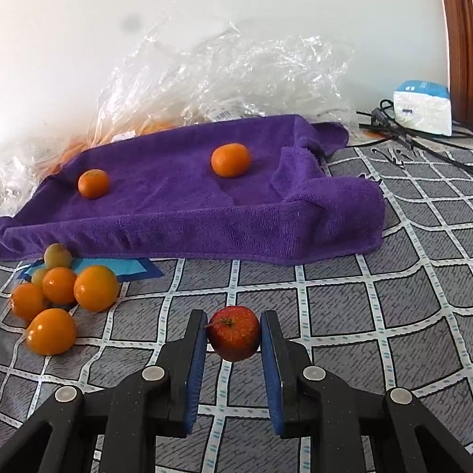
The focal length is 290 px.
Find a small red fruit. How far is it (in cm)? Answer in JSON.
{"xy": [234, 333], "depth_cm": 10.5}
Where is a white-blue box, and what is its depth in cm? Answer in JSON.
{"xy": [422, 108], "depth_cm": 30.3}
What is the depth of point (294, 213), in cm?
17.6
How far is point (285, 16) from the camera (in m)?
0.366
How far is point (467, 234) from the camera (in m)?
0.167
